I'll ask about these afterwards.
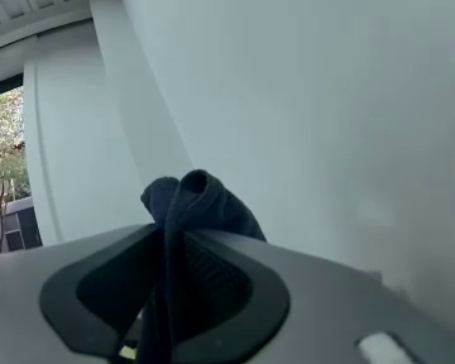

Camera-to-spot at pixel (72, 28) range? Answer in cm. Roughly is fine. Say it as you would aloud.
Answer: Eighty centimetres
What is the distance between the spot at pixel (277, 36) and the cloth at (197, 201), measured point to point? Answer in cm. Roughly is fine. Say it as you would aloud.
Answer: Twenty-four centimetres
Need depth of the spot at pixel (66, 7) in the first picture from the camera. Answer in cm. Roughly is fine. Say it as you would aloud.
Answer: Sixty-nine centimetres
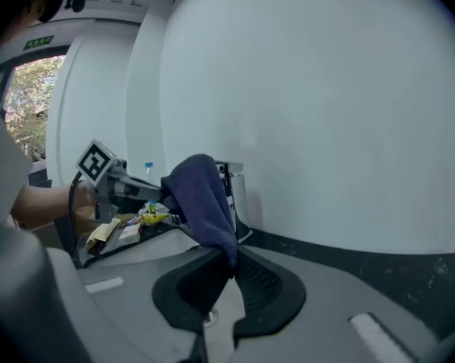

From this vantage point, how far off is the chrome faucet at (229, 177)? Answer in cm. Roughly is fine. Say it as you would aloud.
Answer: Twenty-three centimetres
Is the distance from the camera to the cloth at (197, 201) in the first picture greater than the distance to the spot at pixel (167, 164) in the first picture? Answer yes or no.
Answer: No
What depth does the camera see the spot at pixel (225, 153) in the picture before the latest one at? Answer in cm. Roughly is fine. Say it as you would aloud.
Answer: Forty-six centimetres
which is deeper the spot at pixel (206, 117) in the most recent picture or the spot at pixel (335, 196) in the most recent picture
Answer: The spot at pixel (206, 117) in the most recent picture
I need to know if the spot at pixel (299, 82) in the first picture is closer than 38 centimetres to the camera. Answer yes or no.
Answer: Yes
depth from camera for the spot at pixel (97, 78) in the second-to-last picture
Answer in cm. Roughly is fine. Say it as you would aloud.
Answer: Eighty-six centimetres
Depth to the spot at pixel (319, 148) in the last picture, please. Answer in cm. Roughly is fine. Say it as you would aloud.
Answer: Eighteen centimetres
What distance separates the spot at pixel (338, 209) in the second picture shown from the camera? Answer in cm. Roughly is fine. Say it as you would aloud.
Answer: Seventeen centimetres
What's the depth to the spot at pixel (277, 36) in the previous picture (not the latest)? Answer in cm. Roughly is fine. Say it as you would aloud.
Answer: Twenty-one centimetres
